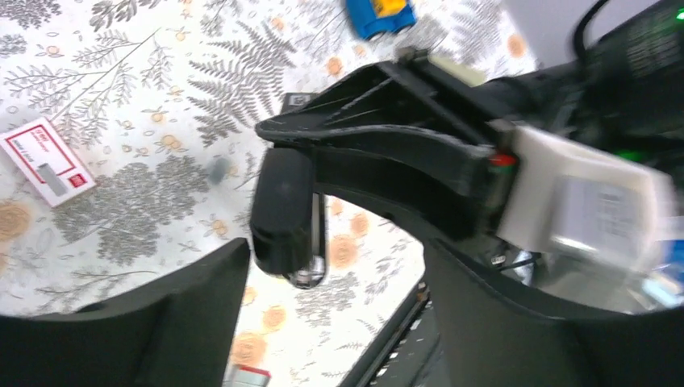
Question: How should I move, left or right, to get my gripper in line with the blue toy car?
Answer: right

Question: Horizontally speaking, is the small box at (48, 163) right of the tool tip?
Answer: Nope.

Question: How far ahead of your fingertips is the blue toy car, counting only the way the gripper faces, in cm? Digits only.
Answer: 35.3

